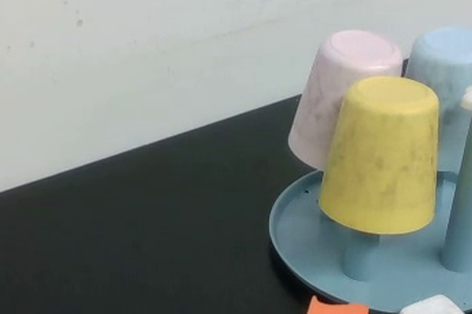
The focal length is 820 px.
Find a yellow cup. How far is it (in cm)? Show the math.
Pixel: (378, 176)
Edge pixels: (375, 233), (384, 77)
Size in pixels = sqrt((384 - 375)^2 + (233 - 77)^2) = 156 px
Actual size: about 10.2 cm
Distance from the camera = focal length * actual size / size in pixels = 820 * 10.2 / 156 = 53.6 cm
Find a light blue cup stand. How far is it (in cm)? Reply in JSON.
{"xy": [469, 257], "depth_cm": 62.0}
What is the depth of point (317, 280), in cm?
61.5
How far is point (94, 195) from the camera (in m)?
0.722
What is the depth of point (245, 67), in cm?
82.2
